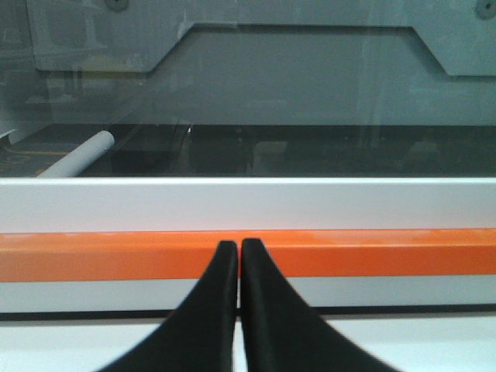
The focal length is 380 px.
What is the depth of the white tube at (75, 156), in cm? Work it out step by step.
Real size ≈ 3.4 cm
Edges: (71, 151), (84, 168)
Size in pixels = √((84 - 71)² + (168 - 151)²) = 21 px
Depth = focal length × real size / size in pixels = 380 × 3.4 / 21 = 61.5 cm
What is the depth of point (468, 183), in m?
0.25
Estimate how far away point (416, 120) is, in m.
0.99
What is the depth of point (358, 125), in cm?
98.8
